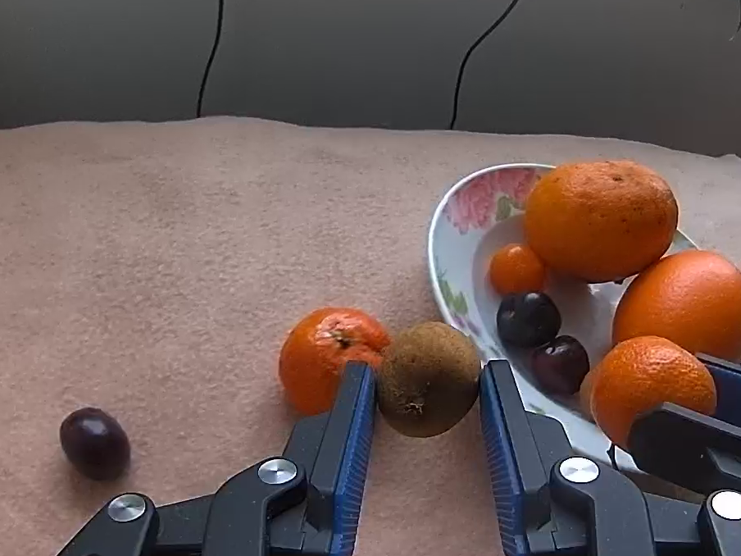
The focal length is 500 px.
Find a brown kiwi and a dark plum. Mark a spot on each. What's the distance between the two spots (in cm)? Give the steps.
Brown kiwi: at (426, 390), depth ≈ 11.6 cm
Dark plum: at (94, 444), depth ≈ 12.2 cm
Offset in the image plane ≈ 10.6 cm
Depth offset = 12.2 − 11.6 = 0.6 cm
Total distance = √(offset in the image plane² + depth offset²) = √(10.6² + 0.6²) = 10.6 cm
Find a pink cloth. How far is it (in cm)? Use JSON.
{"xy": [70, 275], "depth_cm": 17.5}
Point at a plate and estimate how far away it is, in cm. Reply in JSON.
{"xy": [451, 234], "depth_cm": 22.0}
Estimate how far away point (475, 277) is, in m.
0.223
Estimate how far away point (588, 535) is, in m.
0.064
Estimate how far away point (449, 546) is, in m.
0.148
